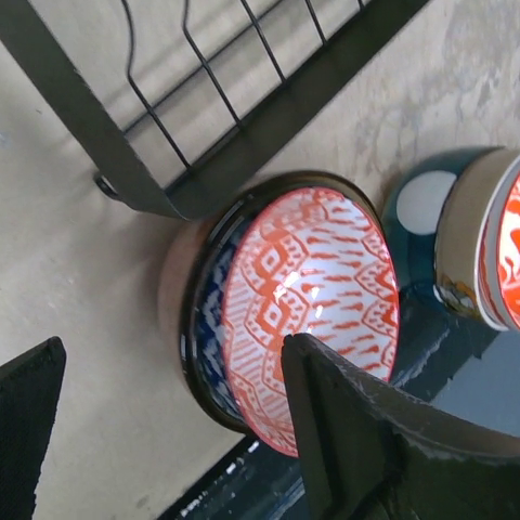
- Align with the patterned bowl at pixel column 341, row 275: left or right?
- right
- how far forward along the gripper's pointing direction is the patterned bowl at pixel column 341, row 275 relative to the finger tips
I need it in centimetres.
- about 7.7 cm
